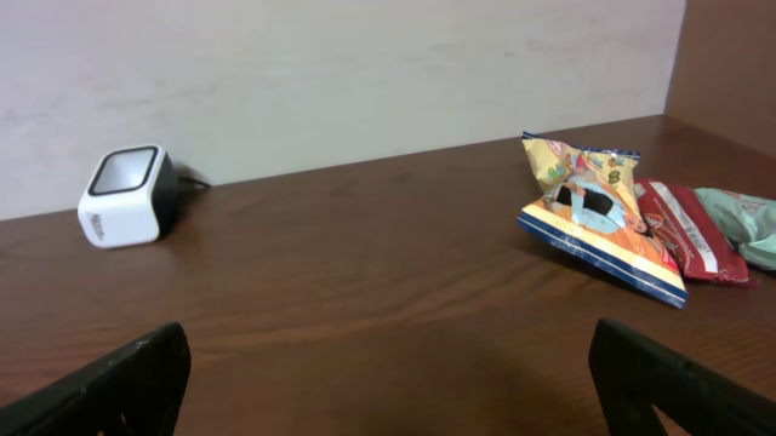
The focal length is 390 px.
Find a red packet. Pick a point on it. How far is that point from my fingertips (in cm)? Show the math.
Where the fingertips would meet: at (383, 360), depth ≈ 9.5 cm
Red packet: at (685, 230), depth ≈ 34.6 cm
Forward = object depth - fingertip depth = 34.6 - 9.5 = 25.1 cm
Right of the fingertips ≈ 26.7 cm
Down from the fingertips ≈ -2.2 cm
Distance = √(forward² + right² + down²) = √(25.1² + 26.7² + (-2.2)²) = 36.7 cm
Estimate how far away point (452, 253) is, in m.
0.397
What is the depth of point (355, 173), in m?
0.586
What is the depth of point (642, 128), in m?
0.607
